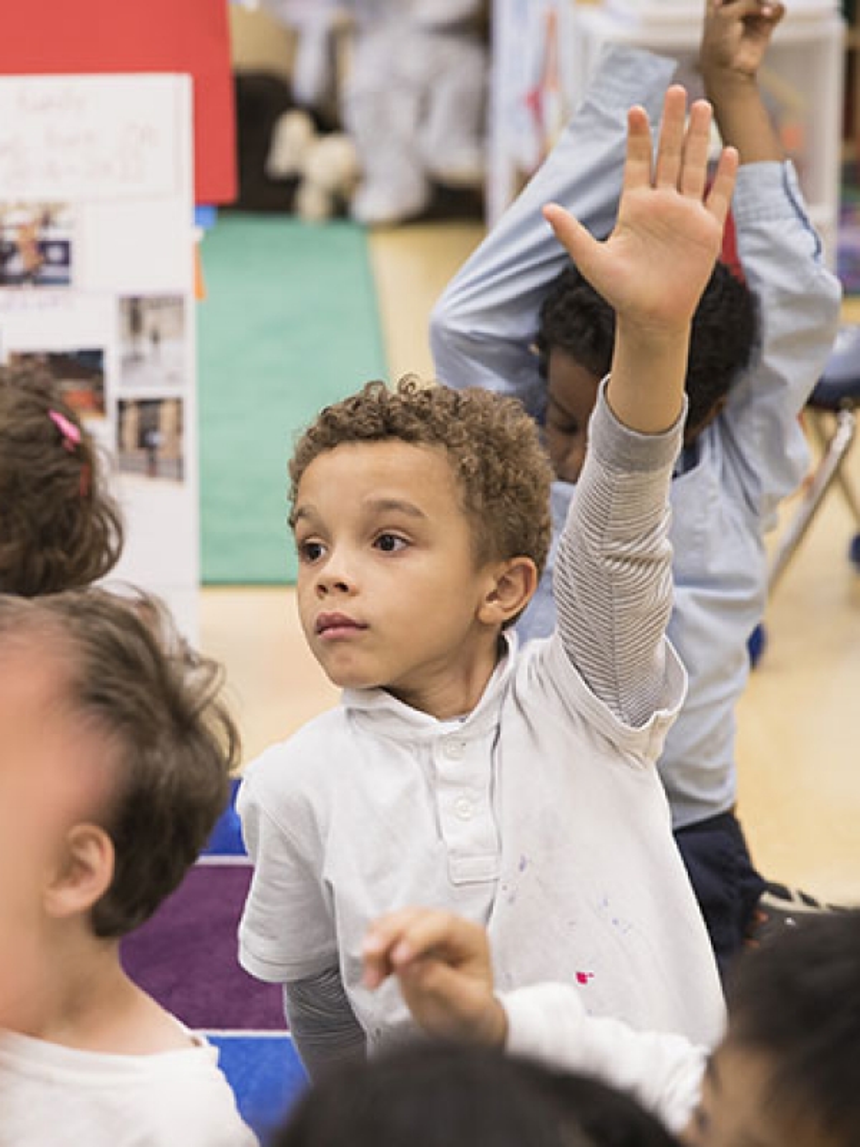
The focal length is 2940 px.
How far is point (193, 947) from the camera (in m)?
3.50
